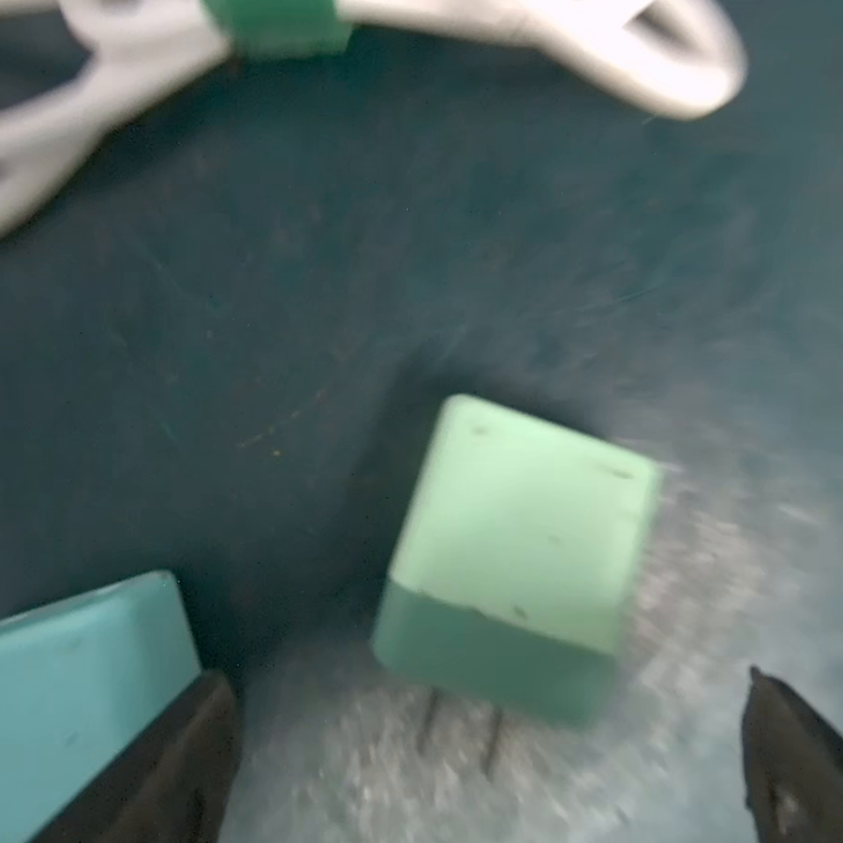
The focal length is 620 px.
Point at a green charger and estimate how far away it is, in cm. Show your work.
Location: (520, 559)
Edges: (402, 527), (634, 596)
Size in the image = sqrt((634 - 402)^2 + (596 - 527)^2) = 242 px
Actual size ≈ 3.9 cm
Depth = focal length * actual size / size in the image = 620 * 3.9 / 242 = 10.0 cm
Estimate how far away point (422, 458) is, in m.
0.128
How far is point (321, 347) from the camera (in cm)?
12.8
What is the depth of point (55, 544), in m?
0.124
